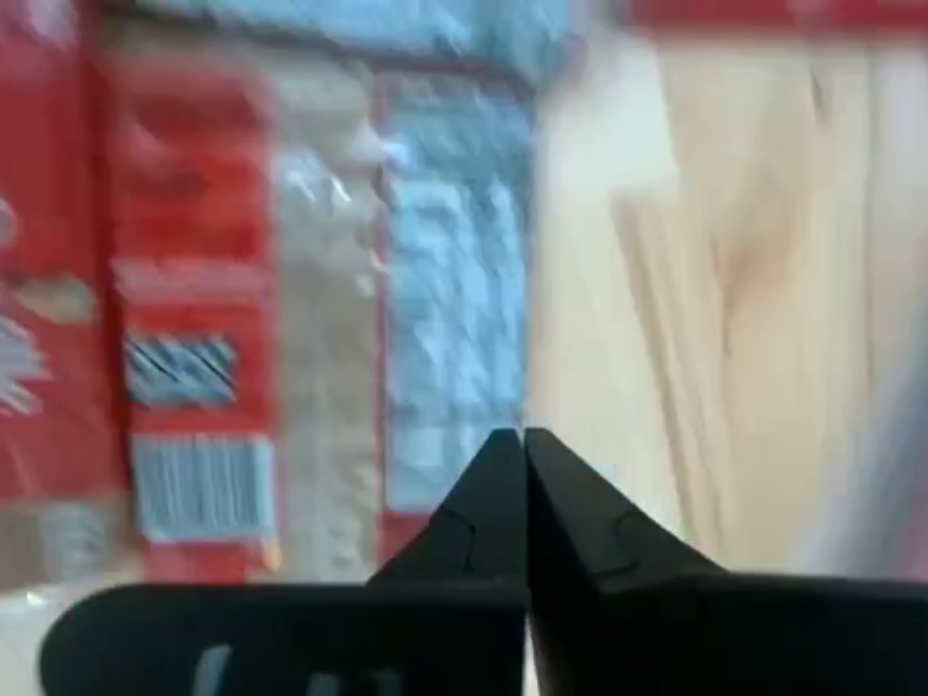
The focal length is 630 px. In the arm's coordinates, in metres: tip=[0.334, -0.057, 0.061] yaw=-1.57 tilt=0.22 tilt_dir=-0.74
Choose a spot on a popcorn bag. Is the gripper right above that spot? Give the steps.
Popcorn bag: pixel (321, 174)
Going straight down, the gripper lands at: (465, 390)
Offset right in the picture ≈ -0.032 m
Offset up in the picture ≈ 0.050 m
Picture right, in the arm's axes = (cos(yaw), sin(yaw)) = (cos(-1.57), sin(-1.57)) = (0.001, -1.000)
Picture up, in the arm's axes = (-sin(yaw), cos(yaw)) = (1.000, 0.001)
Move = offset right * picture right + offset up * picture up = -0.032 * (0.001, -1.000) + 0.050 * (1.000, 0.001) = (0.050, 0.032) m
New position = tip + move = (0.334, -0.057) + (0.050, 0.032) = (0.384, -0.025) m
Distance to move = sqrt(0.050^2 + 0.032^2) = 0.059 m
Lined up (within 0.02 m)? 0.059 >= 0.02, so no
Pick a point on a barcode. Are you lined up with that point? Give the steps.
Barcode: pixel (202, 472)
Going straight down, the gripper lands at: (465, 390)
Offset right in the picture ≈ -0.062 m
Offset up in the picture ≈ -0.017 m
Picture right, in the arm's axes = (cos(yaw), sin(yaw)) = (cos(-1.57), sin(-1.57)) = (0.001, -1.000)
Picture up, in the arm's axes = (-sin(yaw), cos(yaw)) = (1.000, 0.001)
Move = offset right * picture right + offset up * picture up = -0.062 * (0.001, -1.000) + (-0.017) * (1.000, 0.001) = (-0.017, 0.062) m
New position = tip + move = (0.334, -0.057) + (-0.017, 0.062) = (0.317, 0.005) m
Distance to move = sqrt((-0.017)^2 + 0.062^2) = 0.064 m
Lined up (within 0.02 m)? 0.064 >= 0.02, so no
